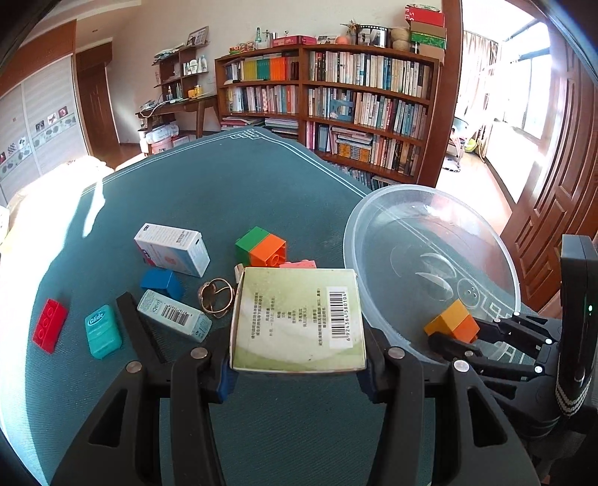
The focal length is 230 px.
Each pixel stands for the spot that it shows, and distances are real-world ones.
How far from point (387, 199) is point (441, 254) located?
9.9cm

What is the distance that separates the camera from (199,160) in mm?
420

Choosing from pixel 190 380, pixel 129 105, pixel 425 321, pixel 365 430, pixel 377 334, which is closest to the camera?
pixel 190 380

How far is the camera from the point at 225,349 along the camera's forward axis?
0.079m

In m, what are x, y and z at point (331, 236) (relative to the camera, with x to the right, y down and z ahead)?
(0.042, -0.015, 0.264)

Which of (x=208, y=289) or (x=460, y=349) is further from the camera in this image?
(x=208, y=289)

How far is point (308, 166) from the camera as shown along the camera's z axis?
394 mm

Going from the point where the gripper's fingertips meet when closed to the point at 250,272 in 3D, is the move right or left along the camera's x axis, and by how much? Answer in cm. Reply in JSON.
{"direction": "left", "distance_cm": 1.8}

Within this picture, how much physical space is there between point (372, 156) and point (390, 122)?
263mm

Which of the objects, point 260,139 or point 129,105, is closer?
point 260,139

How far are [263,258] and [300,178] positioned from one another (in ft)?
0.656

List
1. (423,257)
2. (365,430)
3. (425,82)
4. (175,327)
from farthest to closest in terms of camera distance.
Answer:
(425,82) → (423,257) → (175,327) → (365,430)

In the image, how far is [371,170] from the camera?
133.7 cm

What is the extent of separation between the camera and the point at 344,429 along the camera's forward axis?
12.9 centimetres

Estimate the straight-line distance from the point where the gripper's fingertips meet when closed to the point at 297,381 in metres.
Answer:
0.072

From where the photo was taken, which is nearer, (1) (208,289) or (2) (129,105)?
(1) (208,289)

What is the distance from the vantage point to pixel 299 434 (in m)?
0.126

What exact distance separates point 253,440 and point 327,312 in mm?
126

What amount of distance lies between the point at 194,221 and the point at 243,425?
244mm

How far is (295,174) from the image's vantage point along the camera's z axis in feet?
1.208

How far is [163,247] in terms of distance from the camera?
0.640 ft

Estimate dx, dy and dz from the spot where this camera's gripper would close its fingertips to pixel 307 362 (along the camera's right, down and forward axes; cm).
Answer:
(0.5, 0.5, -5.6)

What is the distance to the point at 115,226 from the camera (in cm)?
27.8

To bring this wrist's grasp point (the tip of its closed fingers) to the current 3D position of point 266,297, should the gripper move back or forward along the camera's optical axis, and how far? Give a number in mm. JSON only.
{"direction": "back", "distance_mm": 41}

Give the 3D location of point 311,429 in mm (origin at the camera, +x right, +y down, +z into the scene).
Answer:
(12, 131, 129)

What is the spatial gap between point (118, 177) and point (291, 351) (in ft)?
1.825

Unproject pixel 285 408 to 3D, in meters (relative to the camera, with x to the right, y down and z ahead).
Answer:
(-0.007, 0.117, 0.142)
